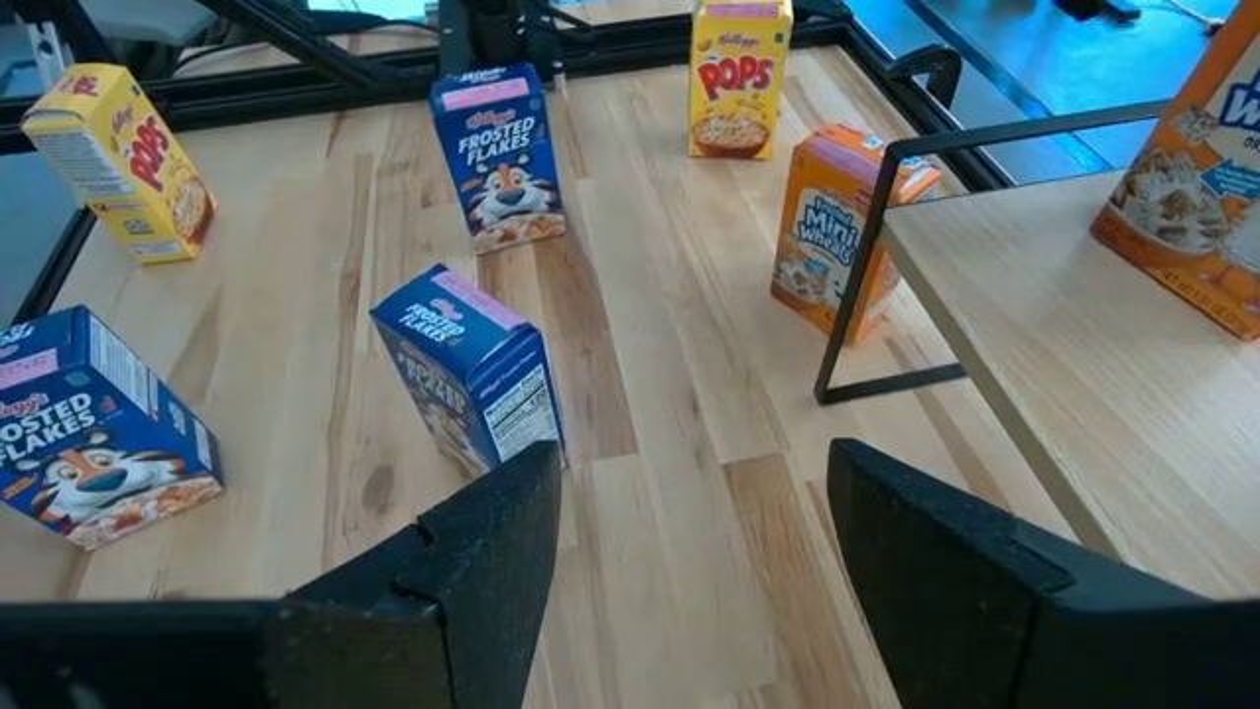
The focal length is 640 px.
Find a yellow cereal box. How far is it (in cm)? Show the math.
Position in the image: (93, 127)
Endpoints: (84, 203), (168, 131)
Size in pixels = √((168 - 84)² + (203 - 131)²) = 111 px
True size ≈ 7.9 cm
Distance = focal length × true size / size in pixels = 640 × 7.9 / 111 = 45.5 cm
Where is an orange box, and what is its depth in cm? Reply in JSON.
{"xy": [1178, 219], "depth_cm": 24.3}
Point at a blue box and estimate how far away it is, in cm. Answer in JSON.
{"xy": [465, 347], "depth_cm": 27.5}
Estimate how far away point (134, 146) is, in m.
0.451
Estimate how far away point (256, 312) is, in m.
0.466
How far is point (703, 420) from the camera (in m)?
0.396
